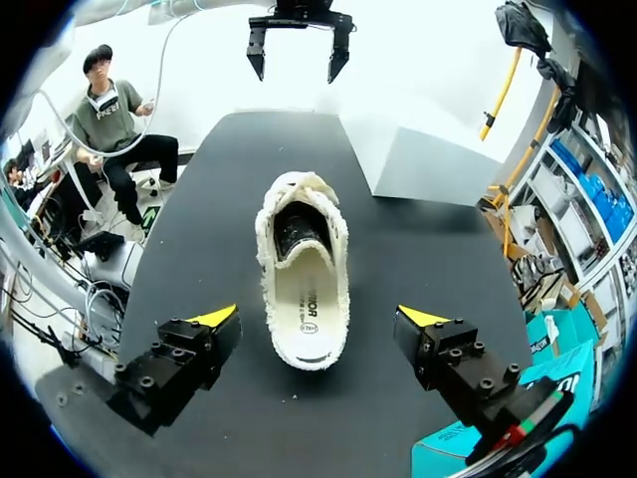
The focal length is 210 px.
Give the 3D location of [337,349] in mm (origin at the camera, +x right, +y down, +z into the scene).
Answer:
(16, 101, 170)

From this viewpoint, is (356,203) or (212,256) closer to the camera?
(212,256)

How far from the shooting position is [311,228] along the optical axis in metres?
0.210

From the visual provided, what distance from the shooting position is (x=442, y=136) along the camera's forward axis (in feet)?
0.874

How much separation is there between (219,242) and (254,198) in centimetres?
9.5

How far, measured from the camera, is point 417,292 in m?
0.260

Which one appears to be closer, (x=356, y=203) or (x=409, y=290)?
(x=409, y=290)

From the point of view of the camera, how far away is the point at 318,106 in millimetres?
1283

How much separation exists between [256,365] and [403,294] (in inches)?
7.91

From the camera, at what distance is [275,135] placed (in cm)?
46.1

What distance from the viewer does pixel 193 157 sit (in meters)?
0.385

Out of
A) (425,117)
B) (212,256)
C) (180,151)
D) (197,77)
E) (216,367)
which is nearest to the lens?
(216,367)

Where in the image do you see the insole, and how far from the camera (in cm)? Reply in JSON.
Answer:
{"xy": [304, 321], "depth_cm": 19.5}

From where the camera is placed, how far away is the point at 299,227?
0.212 metres

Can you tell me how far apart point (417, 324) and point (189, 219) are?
32.6 cm

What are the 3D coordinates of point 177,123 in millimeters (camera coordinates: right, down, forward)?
(-1167, -930, 1245)

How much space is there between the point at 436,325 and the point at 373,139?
13.58 inches

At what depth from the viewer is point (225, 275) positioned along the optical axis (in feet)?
0.788
